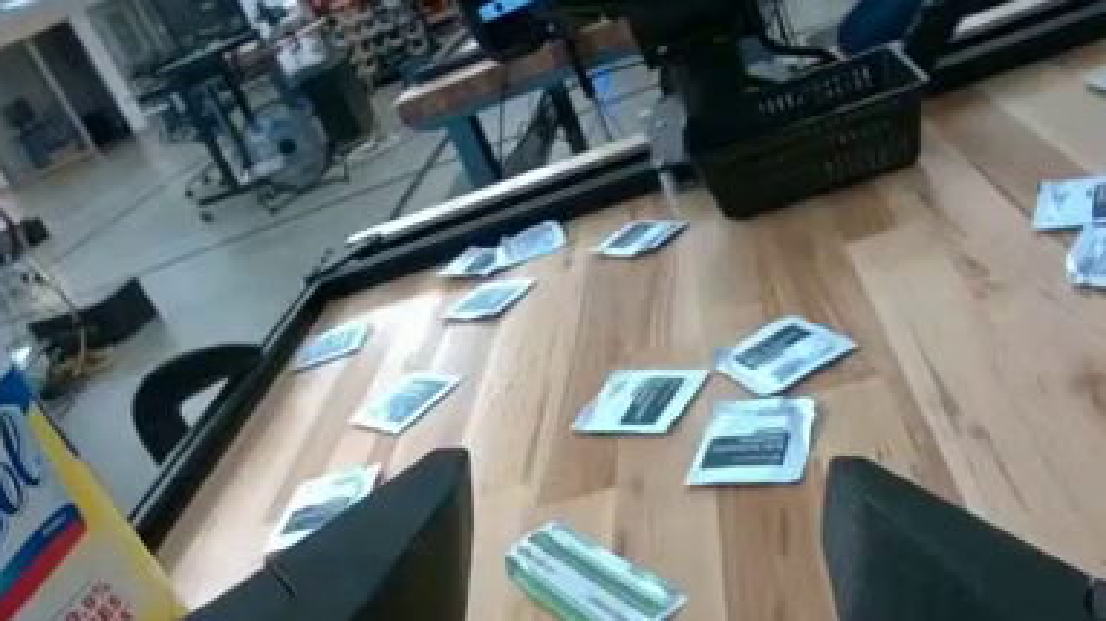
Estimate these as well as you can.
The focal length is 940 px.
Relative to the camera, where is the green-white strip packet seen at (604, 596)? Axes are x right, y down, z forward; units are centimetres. (0.9, 9.8, 35.9)
